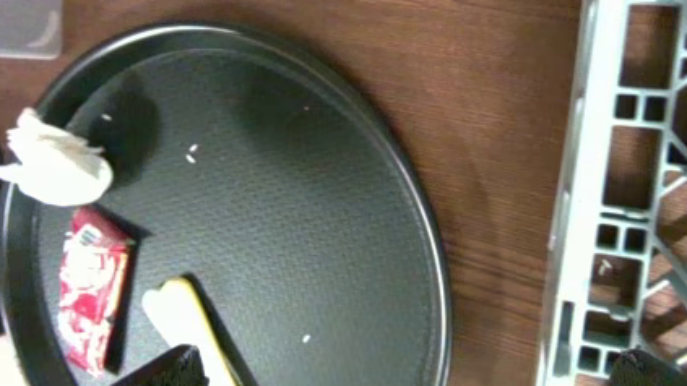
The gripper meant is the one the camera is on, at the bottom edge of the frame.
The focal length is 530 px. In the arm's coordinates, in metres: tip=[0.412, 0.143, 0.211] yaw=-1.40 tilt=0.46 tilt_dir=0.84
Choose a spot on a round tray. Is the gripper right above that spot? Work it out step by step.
Round tray: pixel (267, 200)
Going straight down, the gripper lands at: (522, 218)
Error right in the picture ≈ -0.167 m
Error up in the picture ≈ 0.003 m
Picture right, in the arm's axes = (cos(yaw), sin(yaw)) = (cos(-1.40), sin(-1.40)) = (0.170, -0.985)
Picture up, in the arm's axes = (-sin(yaw), cos(yaw)) = (0.985, 0.170)
Move = error right * picture right + error up * picture up = -0.167 * (0.170, -0.985) + 0.003 * (0.985, 0.170) = (-0.025, 0.165) m
Goal = tip + move = (0.412, 0.143) + (-0.025, 0.165) = (0.387, 0.308) m
Length of the move = sqrt((-0.025)^2 + 0.165^2) = 0.167 m
Lined up (within 0.02 m)? 0.167 >= 0.02, so no
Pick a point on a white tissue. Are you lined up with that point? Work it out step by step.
White tissue: pixel (60, 174)
Going straight down, the gripper lands at: (522, 218)
Error right in the picture ≈ -0.303 m
Error up in the picture ≈ 0.020 m
Picture right, in the arm's axes = (cos(yaw), sin(yaw)) = (cos(-1.40), sin(-1.40)) = (0.170, -0.985)
Picture up, in the arm's axes = (-sin(yaw), cos(yaw)) = (0.985, 0.170)
Move = error right * picture right + error up * picture up = -0.303 * (0.170, -0.985) + 0.020 * (0.985, 0.170) = (-0.032, 0.302) m
Goal = tip + move = (0.412, 0.143) + (-0.032, 0.302) = (0.380, 0.445) m
Length of the move = sqrt((-0.032)^2 + 0.302^2) = 0.304 m
Lined up (within 0.02 m)? 0.304 >= 0.02, so no
